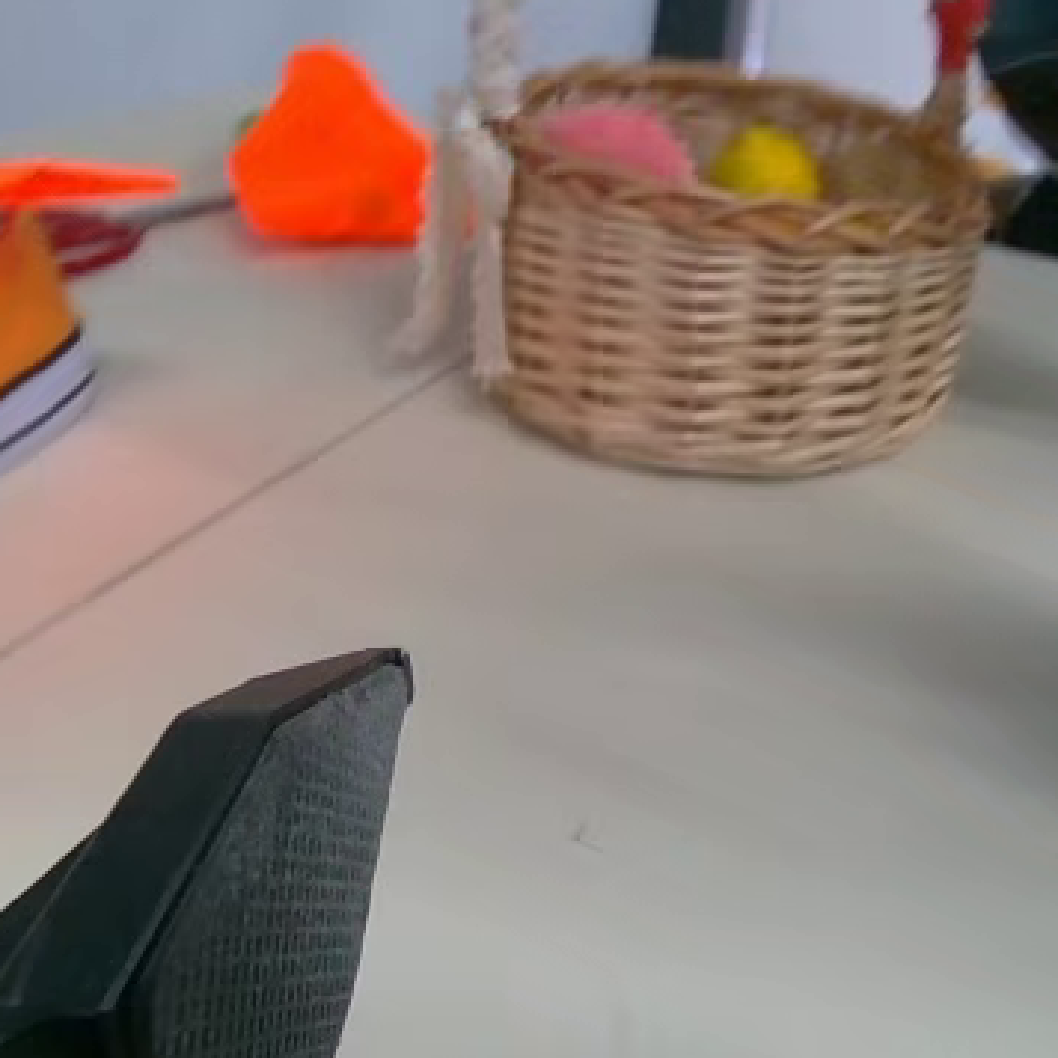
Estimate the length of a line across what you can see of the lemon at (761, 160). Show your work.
Real span ≈ 4.6 cm
Edges: (721, 157), (819, 165)
Span in pixels = √((819 - 721)² + (165 - 157)²) = 98 px
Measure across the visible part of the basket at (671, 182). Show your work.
Real span ≈ 20.7 cm
Edges: (438, 182), (979, 182)
Span in pixels = 979 - 438 = 541 px
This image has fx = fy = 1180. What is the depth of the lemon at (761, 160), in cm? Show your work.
Distance = focal length × real span / span in pixels = 1180 × 4.6 / 98 = 55.4 cm
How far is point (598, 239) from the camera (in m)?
0.390
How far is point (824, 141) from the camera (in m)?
0.538
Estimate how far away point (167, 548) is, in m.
0.354
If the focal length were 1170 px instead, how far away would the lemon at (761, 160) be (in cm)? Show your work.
Distance = focal length × real span / span in pixels = 1170 × 4.6 / 98 = 54.9 cm
